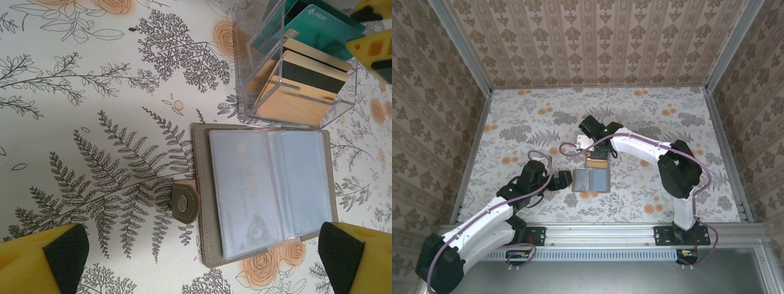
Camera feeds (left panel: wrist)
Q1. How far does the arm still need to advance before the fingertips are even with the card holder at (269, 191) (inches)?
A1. 4 inches

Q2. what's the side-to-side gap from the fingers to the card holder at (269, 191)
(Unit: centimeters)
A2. 6 centimeters right

